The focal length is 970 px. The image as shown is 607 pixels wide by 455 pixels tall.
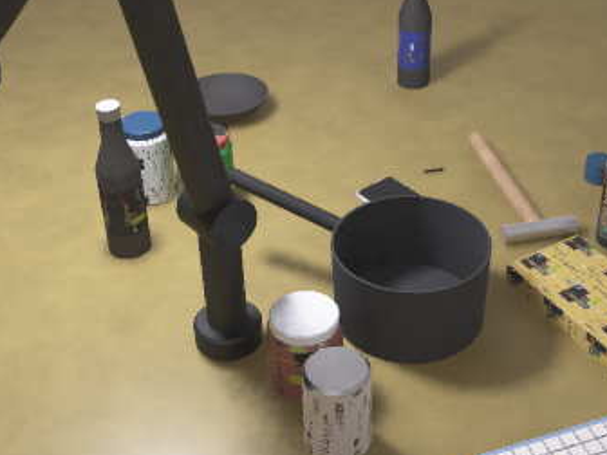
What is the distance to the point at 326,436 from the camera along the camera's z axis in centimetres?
104.7

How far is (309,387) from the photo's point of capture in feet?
3.35

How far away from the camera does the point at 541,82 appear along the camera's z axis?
1769 millimetres

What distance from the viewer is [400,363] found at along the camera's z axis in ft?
3.91

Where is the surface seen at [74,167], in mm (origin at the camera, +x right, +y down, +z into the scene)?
(-369, -99, 1586)

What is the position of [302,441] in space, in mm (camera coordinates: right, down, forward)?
(0, 238, 1103)

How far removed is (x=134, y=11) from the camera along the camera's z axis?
35.98 inches

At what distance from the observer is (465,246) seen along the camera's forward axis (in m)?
1.27

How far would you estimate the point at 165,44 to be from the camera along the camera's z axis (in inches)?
37.06

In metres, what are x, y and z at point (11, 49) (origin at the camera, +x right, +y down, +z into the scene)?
(-0.585, -0.358, 1.953)

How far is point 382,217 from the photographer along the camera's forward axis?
129.3 centimetres

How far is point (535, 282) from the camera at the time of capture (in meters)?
1.26
